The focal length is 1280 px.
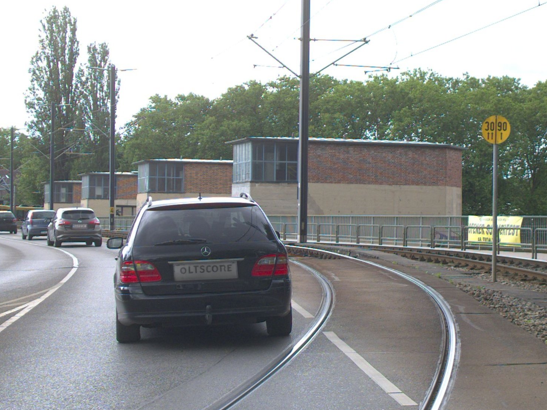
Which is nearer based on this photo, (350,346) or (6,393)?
(6,393)

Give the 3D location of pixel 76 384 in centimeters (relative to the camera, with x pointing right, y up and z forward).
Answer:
(-168, -152, 1093)

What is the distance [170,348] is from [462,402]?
3.49m

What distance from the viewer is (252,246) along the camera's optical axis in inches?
456

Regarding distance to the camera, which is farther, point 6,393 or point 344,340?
point 344,340

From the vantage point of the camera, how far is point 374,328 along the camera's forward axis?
14.8 meters

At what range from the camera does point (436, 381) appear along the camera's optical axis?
410 inches

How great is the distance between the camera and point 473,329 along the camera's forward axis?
47.5ft

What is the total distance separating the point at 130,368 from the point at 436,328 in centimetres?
412

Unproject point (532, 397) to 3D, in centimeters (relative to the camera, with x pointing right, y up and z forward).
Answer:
(192, -142, 947)

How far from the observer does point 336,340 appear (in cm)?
1387

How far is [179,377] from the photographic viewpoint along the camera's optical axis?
36.4 ft

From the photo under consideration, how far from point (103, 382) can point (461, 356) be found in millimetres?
3457

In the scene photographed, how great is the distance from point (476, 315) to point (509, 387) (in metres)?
6.14

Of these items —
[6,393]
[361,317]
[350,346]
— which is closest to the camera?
[6,393]

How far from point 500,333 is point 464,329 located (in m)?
0.71

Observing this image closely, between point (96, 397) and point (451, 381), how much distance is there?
2.87 meters

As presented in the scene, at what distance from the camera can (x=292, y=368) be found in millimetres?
11433

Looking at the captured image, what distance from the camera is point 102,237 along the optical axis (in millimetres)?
47653

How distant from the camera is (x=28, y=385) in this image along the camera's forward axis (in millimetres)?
10892

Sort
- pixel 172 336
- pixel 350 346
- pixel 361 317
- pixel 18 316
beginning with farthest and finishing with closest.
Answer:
1. pixel 18 316
2. pixel 361 317
3. pixel 350 346
4. pixel 172 336

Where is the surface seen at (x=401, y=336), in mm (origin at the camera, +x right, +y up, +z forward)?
(1392, -1429, 13892)

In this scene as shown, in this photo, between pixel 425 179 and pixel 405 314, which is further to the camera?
pixel 425 179
